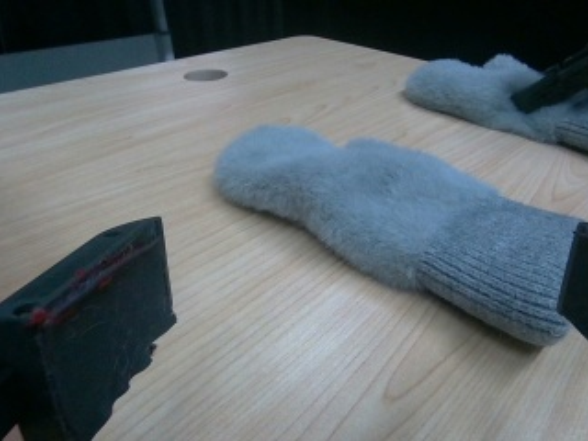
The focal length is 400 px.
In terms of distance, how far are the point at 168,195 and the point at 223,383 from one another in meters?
0.14

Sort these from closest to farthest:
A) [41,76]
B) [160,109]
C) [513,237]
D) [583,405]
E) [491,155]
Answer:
1. [583,405]
2. [513,237]
3. [491,155]
4. [160,109]
5. [41,76]

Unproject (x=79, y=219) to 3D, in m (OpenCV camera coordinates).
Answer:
(-0.123, -0.001, 0.241)

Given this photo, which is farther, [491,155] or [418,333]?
[491,155]

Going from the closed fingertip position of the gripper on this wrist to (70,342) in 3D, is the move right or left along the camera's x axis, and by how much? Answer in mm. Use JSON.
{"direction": "left", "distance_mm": 52}

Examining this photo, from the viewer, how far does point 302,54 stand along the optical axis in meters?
0.56

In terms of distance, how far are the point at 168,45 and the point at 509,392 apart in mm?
1409

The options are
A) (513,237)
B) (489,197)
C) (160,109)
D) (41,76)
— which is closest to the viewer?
(513,237)

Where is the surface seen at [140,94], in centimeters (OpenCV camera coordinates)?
(-15.6, -12.9, 42.2)

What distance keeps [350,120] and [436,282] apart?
22.4cm

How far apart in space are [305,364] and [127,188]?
0.18 meters

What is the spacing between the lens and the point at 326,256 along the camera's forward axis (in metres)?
0.21

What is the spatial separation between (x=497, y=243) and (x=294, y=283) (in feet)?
0.30

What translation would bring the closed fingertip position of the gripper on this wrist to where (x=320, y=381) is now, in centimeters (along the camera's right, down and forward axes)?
(-0.9, 5.3, 3.8)

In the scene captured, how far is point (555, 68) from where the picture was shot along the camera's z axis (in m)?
0.31

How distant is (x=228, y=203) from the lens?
0.25 metres

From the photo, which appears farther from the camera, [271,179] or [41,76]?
[41,76]

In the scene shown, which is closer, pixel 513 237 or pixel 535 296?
pixel 535 296

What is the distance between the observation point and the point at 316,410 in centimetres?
14.0

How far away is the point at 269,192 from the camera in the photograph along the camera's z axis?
0.23 metres

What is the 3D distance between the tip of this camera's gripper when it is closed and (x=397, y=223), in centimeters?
8.2

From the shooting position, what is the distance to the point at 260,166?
238 mm

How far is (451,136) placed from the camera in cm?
33.0

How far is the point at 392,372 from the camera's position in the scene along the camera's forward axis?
5.96 inches

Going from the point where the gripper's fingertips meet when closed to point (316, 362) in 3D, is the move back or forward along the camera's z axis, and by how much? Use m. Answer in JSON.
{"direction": "forward", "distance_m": 0.044}

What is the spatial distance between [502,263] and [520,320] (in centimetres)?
2.3

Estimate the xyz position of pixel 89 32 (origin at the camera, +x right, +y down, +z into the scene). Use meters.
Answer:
(-0.634, -0.586, 1.290)
